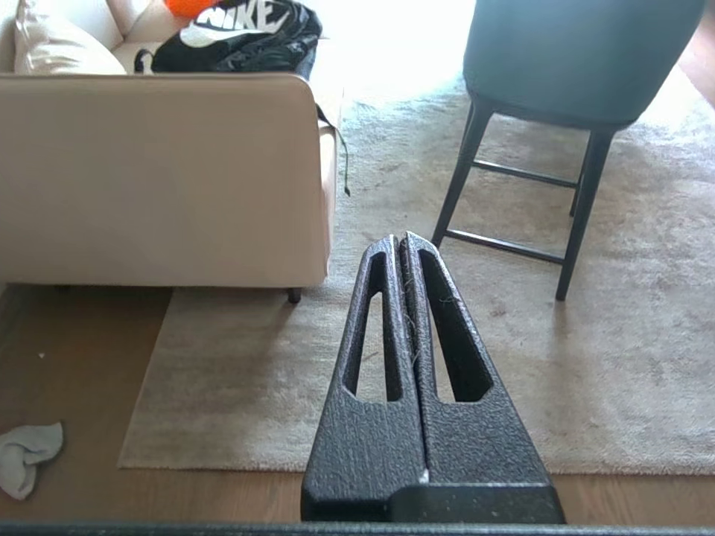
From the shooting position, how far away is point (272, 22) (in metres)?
1.277

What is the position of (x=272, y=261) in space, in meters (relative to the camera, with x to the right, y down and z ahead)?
(-0.193, -0.014, 1.088)

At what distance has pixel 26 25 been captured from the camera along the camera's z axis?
101.3 centimetres

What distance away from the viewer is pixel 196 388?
1.133 meters

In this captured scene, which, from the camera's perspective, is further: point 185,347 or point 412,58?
point 412,58

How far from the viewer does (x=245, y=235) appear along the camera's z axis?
3.364 ft

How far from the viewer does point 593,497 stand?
98.1 centimetres

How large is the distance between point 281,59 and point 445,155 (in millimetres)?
742

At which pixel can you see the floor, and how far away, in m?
(70, 350), 1.211 m

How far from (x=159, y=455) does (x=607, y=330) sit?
1121 millimetres

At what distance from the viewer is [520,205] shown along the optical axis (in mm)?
1548

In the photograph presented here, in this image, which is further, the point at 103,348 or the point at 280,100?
the point at 103,348

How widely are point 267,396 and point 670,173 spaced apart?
1.535 m

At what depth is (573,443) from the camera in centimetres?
105.0

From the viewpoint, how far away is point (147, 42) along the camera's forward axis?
4.618 ft

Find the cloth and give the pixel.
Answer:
(17,455)

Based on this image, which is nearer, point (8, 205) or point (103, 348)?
point (8, 205)

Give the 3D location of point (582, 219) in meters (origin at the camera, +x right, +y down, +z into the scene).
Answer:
(0.539, -0.117, 1.145)

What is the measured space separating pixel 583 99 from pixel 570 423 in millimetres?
696
